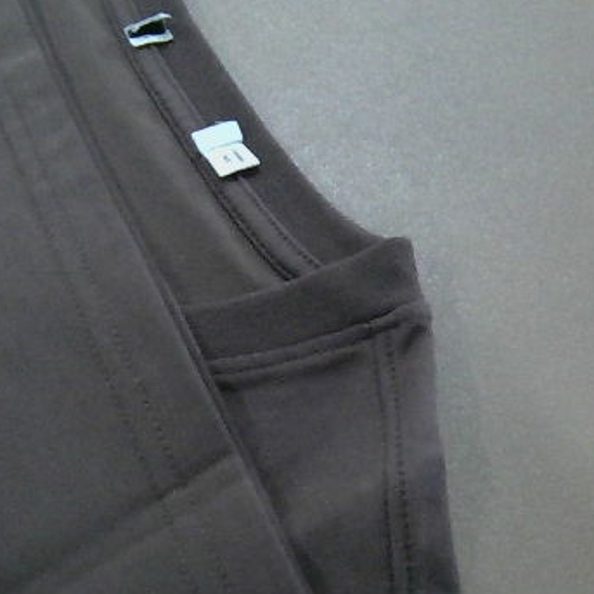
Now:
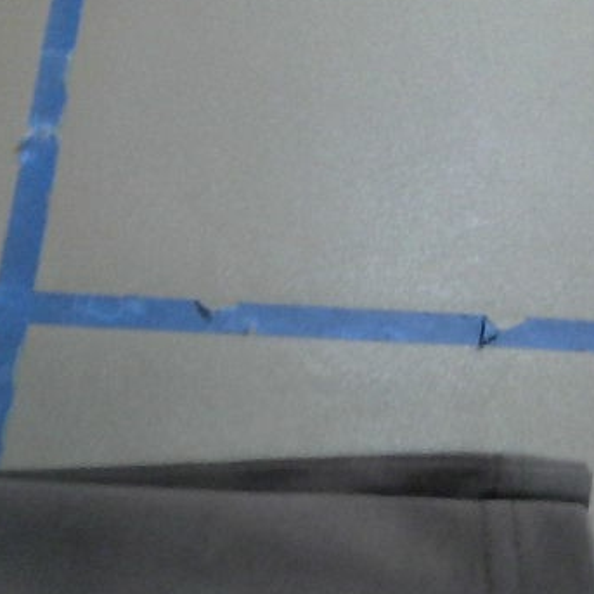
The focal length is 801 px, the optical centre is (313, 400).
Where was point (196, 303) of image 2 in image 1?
out of view
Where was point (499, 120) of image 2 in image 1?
out of view
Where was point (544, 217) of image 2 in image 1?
out of view
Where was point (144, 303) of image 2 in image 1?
out of view
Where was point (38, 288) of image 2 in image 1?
out of view
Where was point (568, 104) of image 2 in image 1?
out of view
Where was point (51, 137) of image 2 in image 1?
out of view
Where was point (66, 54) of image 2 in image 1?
out of view
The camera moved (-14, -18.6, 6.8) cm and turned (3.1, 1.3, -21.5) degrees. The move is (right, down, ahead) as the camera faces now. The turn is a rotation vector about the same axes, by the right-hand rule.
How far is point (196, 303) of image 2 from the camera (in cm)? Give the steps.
Same point in image 1: out of view, so can't triangulate
Depth by eye ≈ 21.5 cm
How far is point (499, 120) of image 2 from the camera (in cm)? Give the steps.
Same point in image 1: out of view, so can't triangulate
Depth by eye ≈ 26.1 cm
